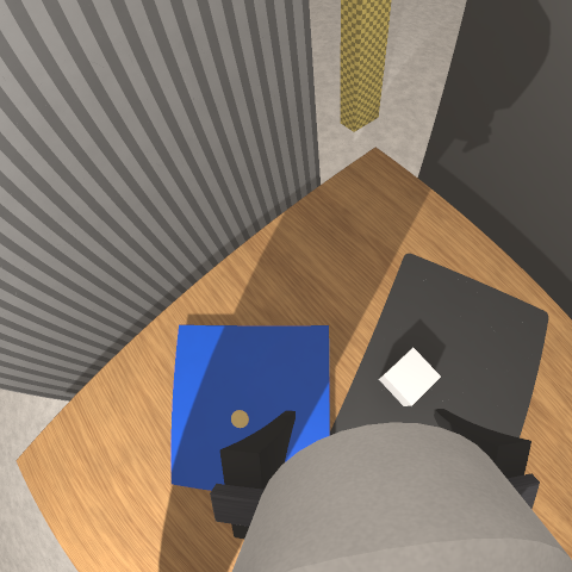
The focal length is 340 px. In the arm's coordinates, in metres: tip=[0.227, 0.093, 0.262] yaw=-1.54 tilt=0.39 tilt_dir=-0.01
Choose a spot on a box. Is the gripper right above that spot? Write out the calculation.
Box: at (248, 385)
Going straight down, the gripper lands at: (345, 412)
Gap right in the picture: about -0.129 m
Gap up in the picture: about 0.032 m
Picture right, in the arm's axes = (cos(yaw), sin(yaw)) = (cos(-1.54), sin(-1.54)) = (0.031, -1.000)
Picture up, in the arm's axes = (-sin(yaw), cos(yaw)) = (1.000, 0.031)
Move = gap right * picture right + gap up * picture up = -0.129 * (0.031, -1.000) + 0.032 * (1.000, 0.031) = (0.028, 0.130) m
Target = tip + move = (0.227, 0.093) + (0.028, 0.130) = (0.255, 0.223) m
Distance to move = sqrt(0.028^2 + 0.130^2) = 0.133 m
Lined up (within 0.02 m)? 0.133 >= 0.02, so no
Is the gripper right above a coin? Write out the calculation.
Coin: at (240, 418)
Going straight down, the gripper lands at: (345, 412)
Gap right in the picture: about -0.137 m
Gap up in the picture: about -0.014 m
Picture right, in the arm's axes = (cos(yaw), sin(yaw)) = (cos(-1.54), sin(-1.54)) = (0.031, -1.000)
Picture up, in the arm's axes = (-sin(yaw), cos(yaw)) = (1.000, 0.031)
Move = gap right * picture right + gap up * picture up = -0.137 * (0.031, -1.000) + (-0.014) * (1.000, 0.031) = (-0.018, 0.137) m
Target = tip + move = (0.227, 0.093) + (-0.018, 0.137) = (0.209, 0.230) m
Distance to move = sqrt((-0.018)^2 + 0.137^2) = 0.138 m
Lined up (within 0.02 m)? 0.138 >= 0.02, so no
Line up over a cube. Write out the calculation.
Cube: at (410, 378)
Going straight down, the gripper lands at: (345, 412)
Gap right in the picture: about 0.077 m
Gap up in the picture: about 0.041 m
Picture right, in the arm's axes = (cos(yaw), sin(yaw)) = (cos(-1.54), sin(-1.54)) = (0.031, -1.000)
Picture up, in the arm's axes = (-sin(yaw), cos(yaw)) = (1.000, 0.031)
Move = gap right * picture right + gap up * picture up = 0.077 * (0.031, -1.000) + 0.041 * (1.000, 0.031) = (0.043, -0.076) m
Target = tip + move = (0.227, 0.093) + (0.043, -0.076) = (0.270, 0.017) m
Distance to move = sqrt(0.043^2 + (-0.076)^2) = 0.087 m
Already lined up (within 0.02 m)? 0.087 >= 0.02, so no
